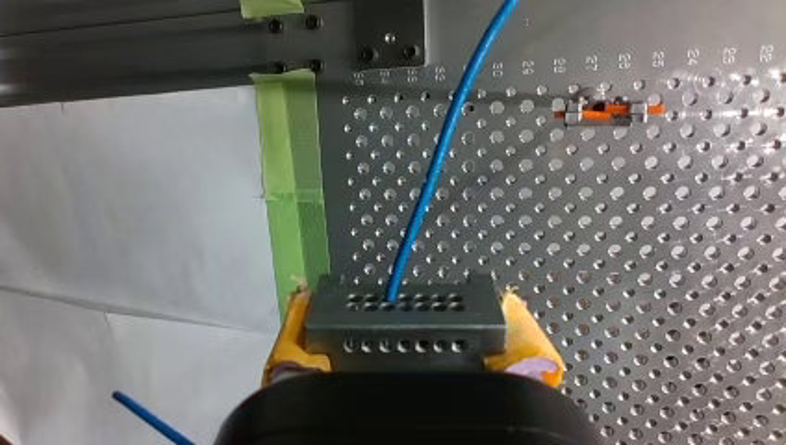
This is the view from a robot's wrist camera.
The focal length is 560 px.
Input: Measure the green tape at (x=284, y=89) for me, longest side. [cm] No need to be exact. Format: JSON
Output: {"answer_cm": 16}
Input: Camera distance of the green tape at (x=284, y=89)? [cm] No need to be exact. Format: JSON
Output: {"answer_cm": 42}
